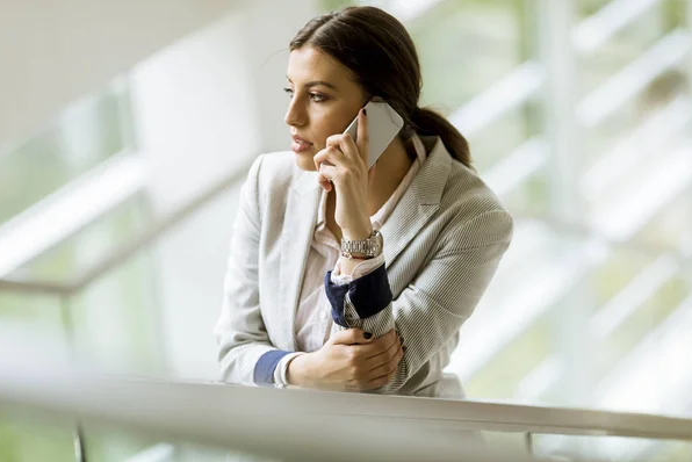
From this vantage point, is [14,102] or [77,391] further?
[14,102]

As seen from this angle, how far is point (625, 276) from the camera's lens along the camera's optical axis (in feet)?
43.0

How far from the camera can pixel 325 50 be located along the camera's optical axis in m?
3.57

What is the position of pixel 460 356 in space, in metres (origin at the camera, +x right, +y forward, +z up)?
(0.69, 11.07, -0.75)

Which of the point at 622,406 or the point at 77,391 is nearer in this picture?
the point at 77,391

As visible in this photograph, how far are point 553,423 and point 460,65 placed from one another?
796 centimetres

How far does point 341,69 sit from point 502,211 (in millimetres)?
440

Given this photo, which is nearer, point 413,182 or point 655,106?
point 413,182

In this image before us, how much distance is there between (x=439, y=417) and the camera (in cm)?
295

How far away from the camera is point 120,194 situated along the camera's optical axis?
7113 millimetres

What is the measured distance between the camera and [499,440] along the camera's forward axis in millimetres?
3246

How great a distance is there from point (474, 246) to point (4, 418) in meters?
2.45

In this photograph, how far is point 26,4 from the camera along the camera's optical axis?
5.47m

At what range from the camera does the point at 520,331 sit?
11.8 m

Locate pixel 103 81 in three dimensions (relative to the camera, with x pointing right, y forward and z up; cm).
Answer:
(-80, 609, 49)

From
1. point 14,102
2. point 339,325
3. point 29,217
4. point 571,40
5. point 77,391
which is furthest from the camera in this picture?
point 571,40

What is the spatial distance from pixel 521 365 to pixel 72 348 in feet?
22.4

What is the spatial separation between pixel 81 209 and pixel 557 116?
5521 millimetres

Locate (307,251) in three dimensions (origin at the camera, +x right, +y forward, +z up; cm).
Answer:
(-8, 379, -4)

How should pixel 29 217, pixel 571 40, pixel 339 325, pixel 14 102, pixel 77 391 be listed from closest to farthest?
pixel 77 391 → pixel 339 325 → pixel 14 102 → pixel 29 217 → pixel 571 40

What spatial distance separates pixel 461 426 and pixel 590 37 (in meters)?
9.33

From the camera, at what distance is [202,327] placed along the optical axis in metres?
6.81

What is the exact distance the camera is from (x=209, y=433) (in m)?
1.11
